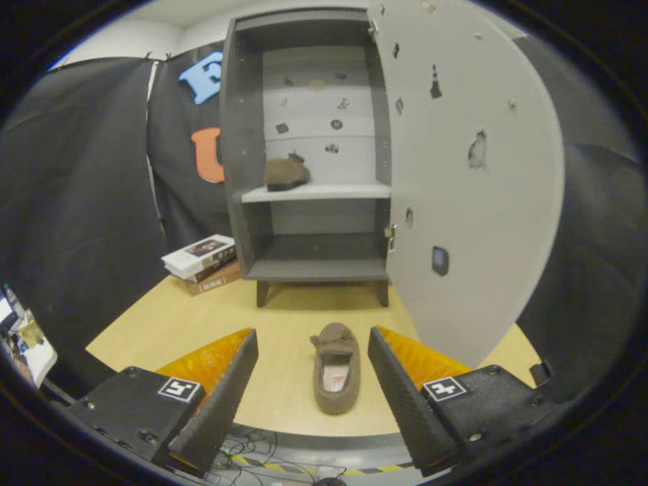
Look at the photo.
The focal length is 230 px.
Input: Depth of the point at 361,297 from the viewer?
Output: 0.670 m
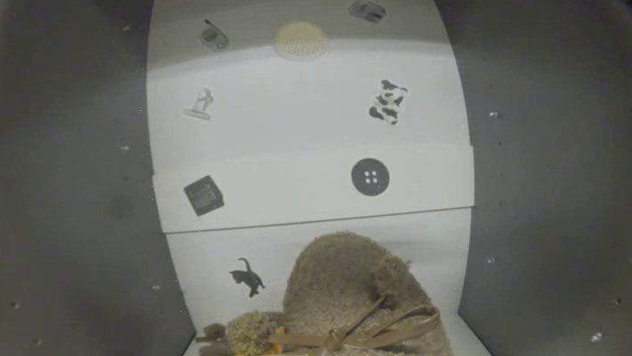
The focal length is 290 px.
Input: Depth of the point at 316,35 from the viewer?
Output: 0.279 m
